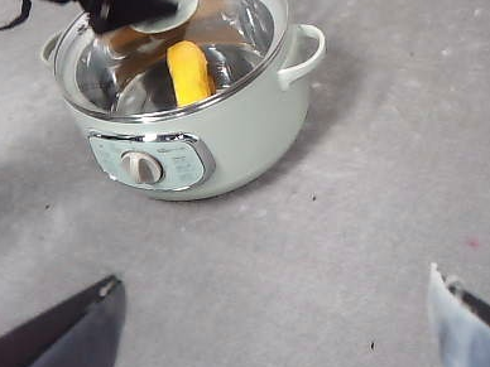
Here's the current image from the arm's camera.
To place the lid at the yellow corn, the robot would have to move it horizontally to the right in the image.
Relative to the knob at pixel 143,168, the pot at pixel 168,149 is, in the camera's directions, 25 millimetres to the right, 17 millimetres up and 12 millimetres back.
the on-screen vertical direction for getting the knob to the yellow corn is up
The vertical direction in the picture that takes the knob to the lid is up.
